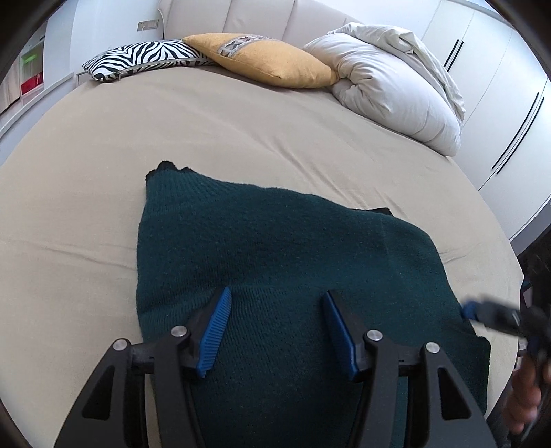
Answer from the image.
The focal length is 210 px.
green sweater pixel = (282,262)
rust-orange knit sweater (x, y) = Not visible.
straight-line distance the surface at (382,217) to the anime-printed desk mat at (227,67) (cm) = Not found.
